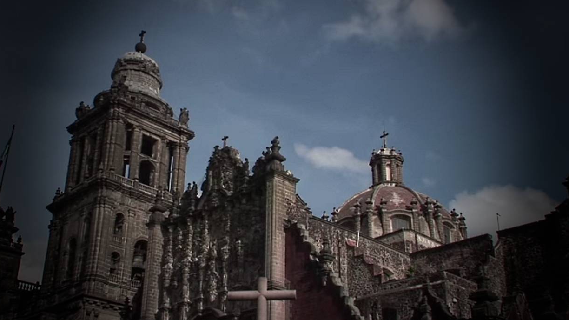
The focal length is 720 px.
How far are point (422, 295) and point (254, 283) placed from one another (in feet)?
18.1

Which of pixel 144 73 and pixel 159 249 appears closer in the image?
pixel 159 249

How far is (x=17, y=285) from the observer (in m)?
41.9

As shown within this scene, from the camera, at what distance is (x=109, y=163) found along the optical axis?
40.2 metres

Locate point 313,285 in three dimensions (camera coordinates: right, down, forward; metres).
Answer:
(0.89, 3.90, 22.46)

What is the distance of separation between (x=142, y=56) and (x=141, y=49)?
87cm

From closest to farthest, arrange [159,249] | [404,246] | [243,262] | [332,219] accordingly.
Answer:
[243,262] → [159,249] → [404,246] → [332,219]

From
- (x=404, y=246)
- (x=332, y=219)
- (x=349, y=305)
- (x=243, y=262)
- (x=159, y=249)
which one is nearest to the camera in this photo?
(x=349, y=305)

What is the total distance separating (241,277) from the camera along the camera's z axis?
24.8 metres

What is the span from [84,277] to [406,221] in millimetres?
20078

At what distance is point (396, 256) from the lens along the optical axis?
107 ft

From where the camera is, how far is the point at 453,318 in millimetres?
20670

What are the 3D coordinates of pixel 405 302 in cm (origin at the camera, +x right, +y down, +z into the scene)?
(412, 487, 2469)

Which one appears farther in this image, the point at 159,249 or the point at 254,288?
the point at 159,249

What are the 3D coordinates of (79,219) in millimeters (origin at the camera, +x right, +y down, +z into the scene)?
(-11380, 3294, 40120)

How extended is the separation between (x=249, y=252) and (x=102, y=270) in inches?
613

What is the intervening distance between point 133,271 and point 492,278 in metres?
20.2

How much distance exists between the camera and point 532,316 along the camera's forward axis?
22767mm

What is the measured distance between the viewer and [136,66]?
45261mm

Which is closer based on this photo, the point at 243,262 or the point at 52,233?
the point at 243,262

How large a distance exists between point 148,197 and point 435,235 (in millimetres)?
17983

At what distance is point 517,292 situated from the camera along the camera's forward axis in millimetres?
22734

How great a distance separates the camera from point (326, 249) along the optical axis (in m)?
22.8
